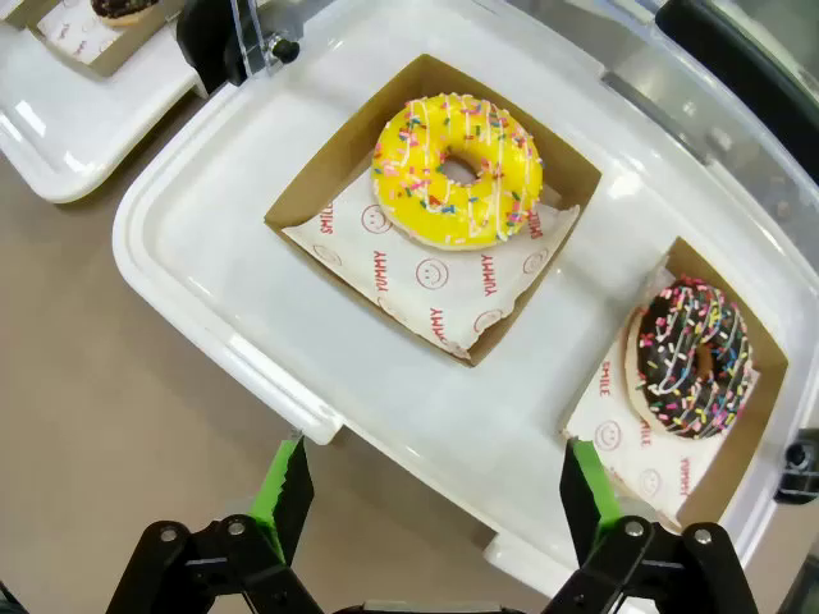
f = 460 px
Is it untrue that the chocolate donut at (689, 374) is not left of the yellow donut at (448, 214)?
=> no
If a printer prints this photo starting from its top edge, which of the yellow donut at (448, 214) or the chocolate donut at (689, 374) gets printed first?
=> the yellow donut
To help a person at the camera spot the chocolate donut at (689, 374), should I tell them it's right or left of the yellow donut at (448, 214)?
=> right
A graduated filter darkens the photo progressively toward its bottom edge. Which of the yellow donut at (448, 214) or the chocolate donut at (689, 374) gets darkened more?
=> the chocolate donut
